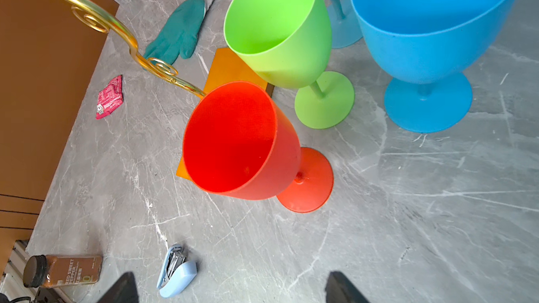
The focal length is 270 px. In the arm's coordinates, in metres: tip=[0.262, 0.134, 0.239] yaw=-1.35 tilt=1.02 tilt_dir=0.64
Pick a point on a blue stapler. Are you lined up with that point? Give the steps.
Blue stapler: pixel (180, 270)
Spot straight below the gripper: (354, 269)
Error right in the image ≈ -0.209 m
Error up in the image ≈ -0.001 m
Image right, in the arm's axes = (cos(yaw), sin(yaw)) = (cos(-1.35), sin(-1.35)) = (0.219, -0.976)
Image up, in the arm's axes = (-sin(yaw), cos(yaw)) = (0.976, 0.219)
Move = error right * image right + error up * image up = -0.209 * (0.219, -0.976) + (-0.001) * (0.976, 0.219) = (-0.047, 0.204) m
Goal = tip + move = (0.262, 0.134) + (-0.047, 0.204) = (0.215, 0.338) m
Distance to move = sqrt((-0.047)^2 + 0.204^2) = 0.209 m
Lined up (within 0.02 m)? 0.209 >= 0.02, so no
